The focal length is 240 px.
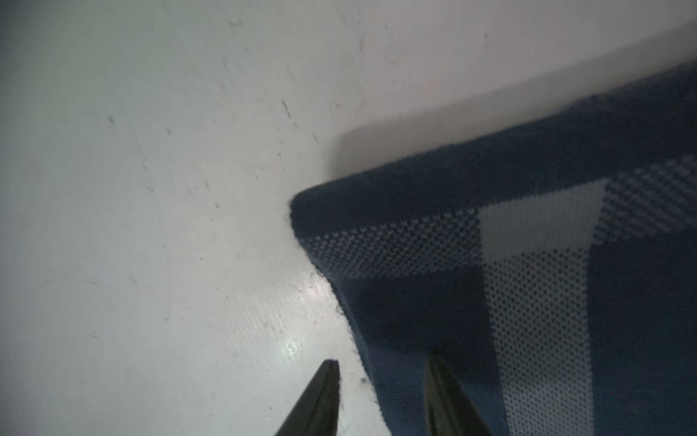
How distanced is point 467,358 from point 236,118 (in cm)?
13.4

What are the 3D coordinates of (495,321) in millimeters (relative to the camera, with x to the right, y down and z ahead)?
(58, 38, 101)

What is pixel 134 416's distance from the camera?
169 millimetres

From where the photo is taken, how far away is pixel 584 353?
9.7cm

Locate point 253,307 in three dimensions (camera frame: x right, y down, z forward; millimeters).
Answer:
(-52, 40, 124)

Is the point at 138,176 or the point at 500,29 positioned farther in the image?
the point at 138,176

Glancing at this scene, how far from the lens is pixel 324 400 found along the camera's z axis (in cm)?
7.3

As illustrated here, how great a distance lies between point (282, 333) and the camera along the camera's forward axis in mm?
125

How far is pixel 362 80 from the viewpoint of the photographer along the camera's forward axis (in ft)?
0.283

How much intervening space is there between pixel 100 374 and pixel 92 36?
186 millimetres

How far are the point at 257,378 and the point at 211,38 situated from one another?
0.153 metres

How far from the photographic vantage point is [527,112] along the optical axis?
0.265ft

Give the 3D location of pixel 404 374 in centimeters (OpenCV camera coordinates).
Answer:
(2.2, 6.3, 10.9)

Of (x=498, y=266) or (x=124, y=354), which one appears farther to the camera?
(x=124, y=354)

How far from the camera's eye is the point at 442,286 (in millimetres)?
100

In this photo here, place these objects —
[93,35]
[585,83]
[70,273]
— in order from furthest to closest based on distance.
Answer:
1. [70,273]
2. [93,35]
3. [585,83]

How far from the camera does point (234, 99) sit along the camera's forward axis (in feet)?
0.313

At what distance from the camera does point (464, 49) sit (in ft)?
0.260

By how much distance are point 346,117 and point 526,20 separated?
62 mm

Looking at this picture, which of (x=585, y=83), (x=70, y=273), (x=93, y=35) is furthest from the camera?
(x=70, y=273)

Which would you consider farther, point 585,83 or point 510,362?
point 510,362

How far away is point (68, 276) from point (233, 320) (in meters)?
0.101

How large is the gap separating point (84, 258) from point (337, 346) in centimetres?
14.4
